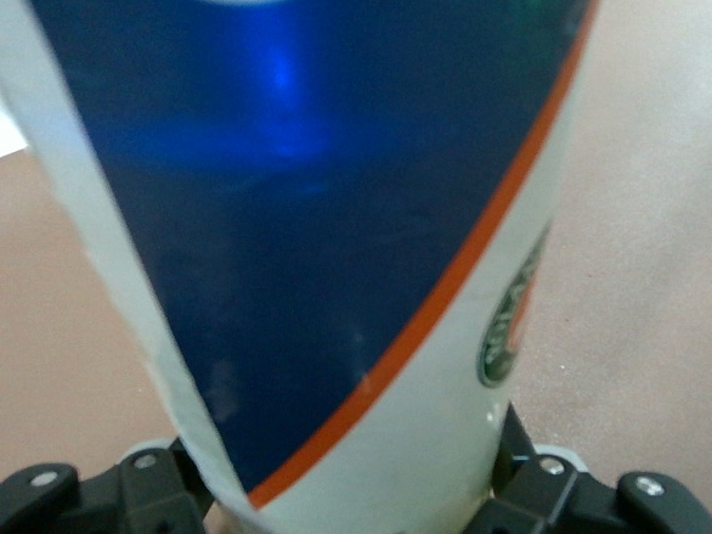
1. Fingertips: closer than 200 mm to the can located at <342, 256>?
Yep
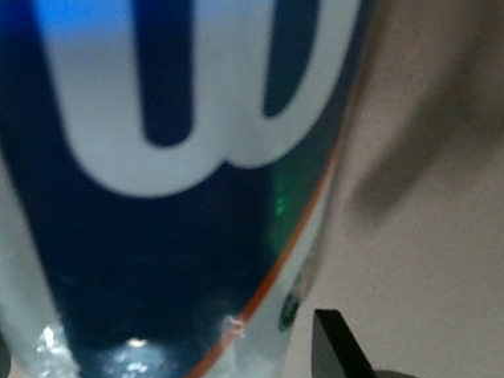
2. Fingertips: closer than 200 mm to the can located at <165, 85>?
Yep
